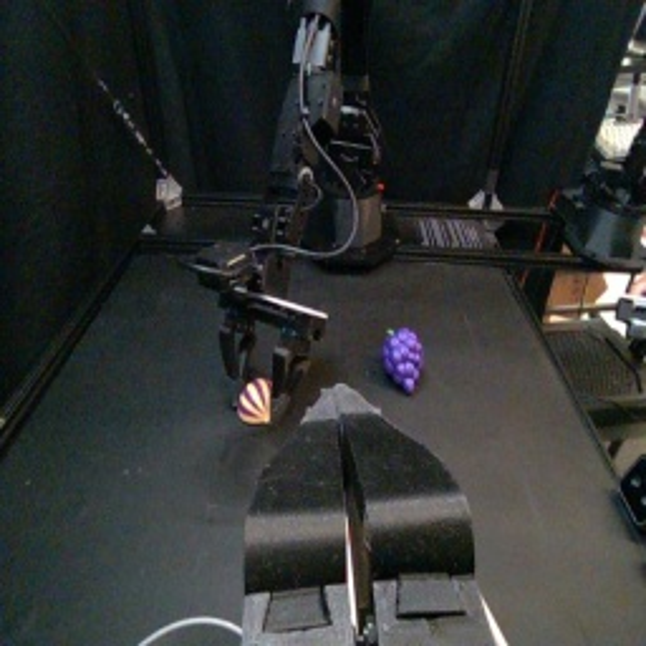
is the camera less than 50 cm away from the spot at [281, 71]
No.

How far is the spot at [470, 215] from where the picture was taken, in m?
About 0.997 m.

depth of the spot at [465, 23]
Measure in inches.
About 34.9 in.

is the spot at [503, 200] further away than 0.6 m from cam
Yes.

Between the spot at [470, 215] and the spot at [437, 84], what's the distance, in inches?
About 9.9 in.

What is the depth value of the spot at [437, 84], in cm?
About 94.1 cm.

